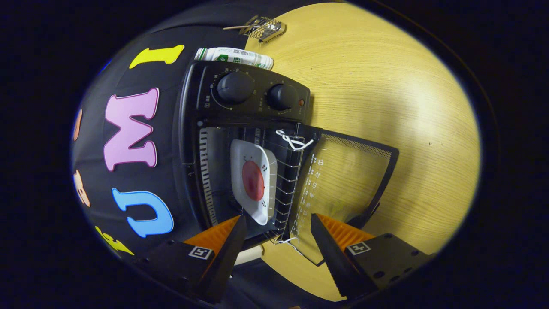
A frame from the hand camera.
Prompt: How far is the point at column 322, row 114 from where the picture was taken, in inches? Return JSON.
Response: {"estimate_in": 8.3}

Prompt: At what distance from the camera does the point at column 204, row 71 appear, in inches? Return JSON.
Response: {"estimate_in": 3.6}

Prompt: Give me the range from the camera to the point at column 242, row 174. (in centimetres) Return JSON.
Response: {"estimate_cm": 26.4}

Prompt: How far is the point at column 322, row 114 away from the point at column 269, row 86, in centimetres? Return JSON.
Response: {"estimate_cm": 10.9}

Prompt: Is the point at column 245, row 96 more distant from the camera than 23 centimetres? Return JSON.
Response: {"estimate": false}

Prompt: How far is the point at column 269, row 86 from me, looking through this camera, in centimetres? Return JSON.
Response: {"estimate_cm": 14.2}

